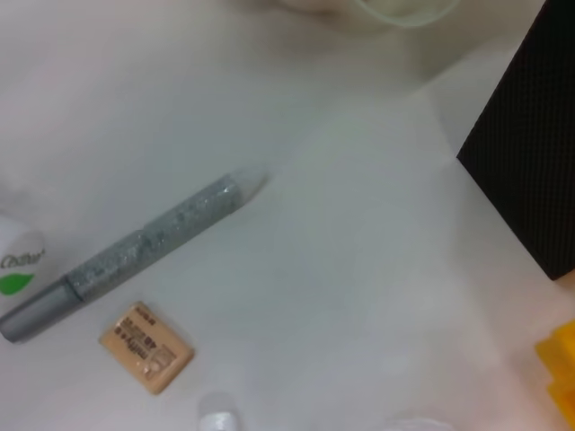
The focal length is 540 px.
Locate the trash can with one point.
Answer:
(562, 369)

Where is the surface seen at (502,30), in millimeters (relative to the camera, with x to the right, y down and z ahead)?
(109, -97, 287)

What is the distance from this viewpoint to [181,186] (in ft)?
0.84

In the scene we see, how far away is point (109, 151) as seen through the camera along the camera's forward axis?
0.26 metres

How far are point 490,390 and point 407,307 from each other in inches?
1.77

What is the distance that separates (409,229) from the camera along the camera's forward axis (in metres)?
0.25

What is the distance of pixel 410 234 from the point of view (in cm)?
24.5

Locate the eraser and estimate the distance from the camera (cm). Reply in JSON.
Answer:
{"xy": [146, 346], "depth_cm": 21.8}

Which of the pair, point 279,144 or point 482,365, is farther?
point 279,144

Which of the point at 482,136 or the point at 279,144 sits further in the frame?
the point at 279,144

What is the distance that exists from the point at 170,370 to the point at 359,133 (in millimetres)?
139

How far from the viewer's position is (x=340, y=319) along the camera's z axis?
0.23m

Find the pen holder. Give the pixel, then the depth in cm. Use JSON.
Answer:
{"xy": [530, 153], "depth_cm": 20.9}

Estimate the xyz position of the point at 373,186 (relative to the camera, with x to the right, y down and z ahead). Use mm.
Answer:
(37, -14, 255)

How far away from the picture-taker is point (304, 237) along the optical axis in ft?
0.81

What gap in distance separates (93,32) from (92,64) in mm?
20

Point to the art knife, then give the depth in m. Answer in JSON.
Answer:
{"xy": [153, 247], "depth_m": 0.235}

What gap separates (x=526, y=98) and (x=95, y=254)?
0.615ft

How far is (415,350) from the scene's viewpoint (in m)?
0.23

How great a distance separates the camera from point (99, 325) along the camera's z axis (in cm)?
23.2
